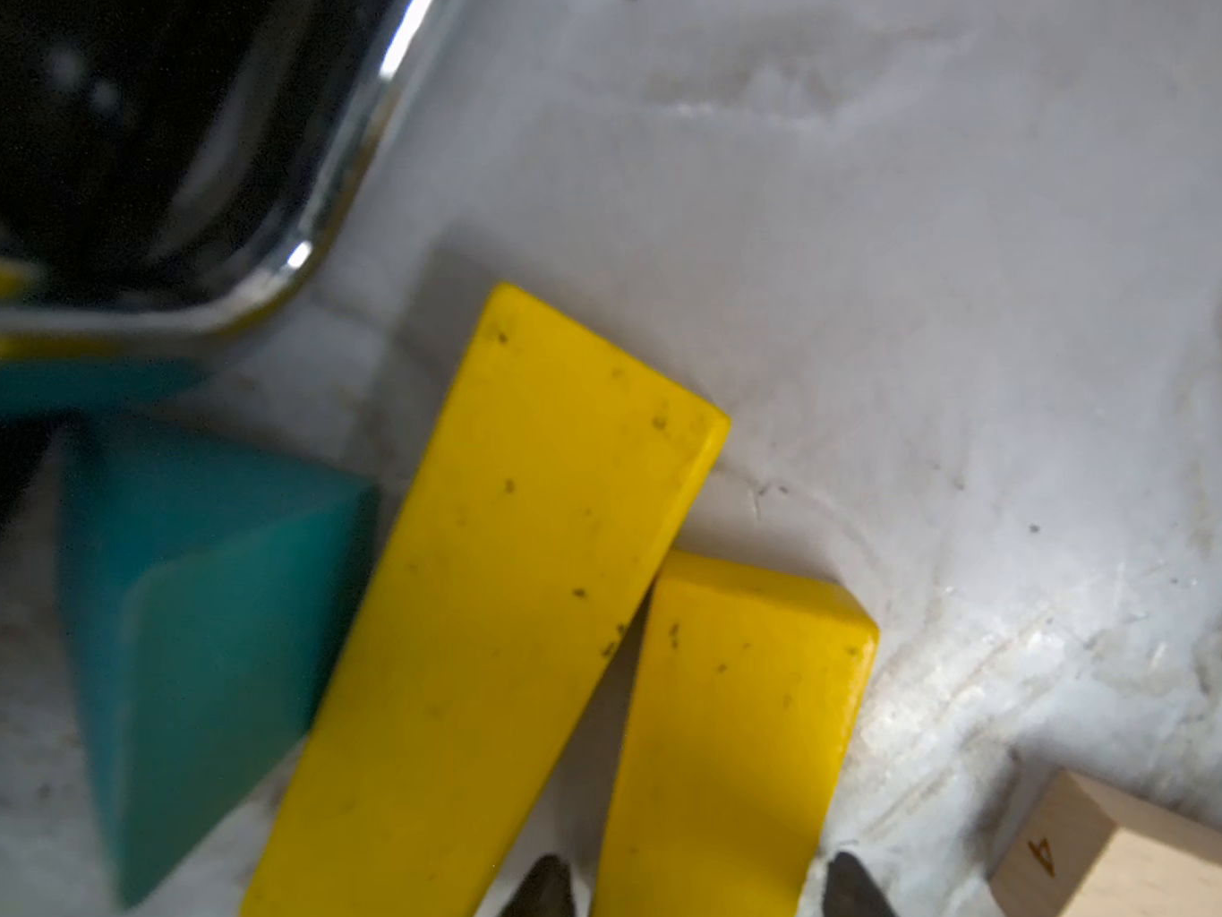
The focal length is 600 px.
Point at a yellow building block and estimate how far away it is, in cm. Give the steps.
Location: (570, 456)
Endpoints: (363, 601), (584, 704)
Size in the image = sqrt((584 - 363)**2 + (704 - 601)**2) = 244 px
Real size ~ 2.8 cm
Depth = focal length * real size / size in the image = 600 * 2.8 / 244 = 6.9 cm
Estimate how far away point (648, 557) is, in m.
0.071
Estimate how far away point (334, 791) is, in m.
0.077
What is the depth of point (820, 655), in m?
0.074
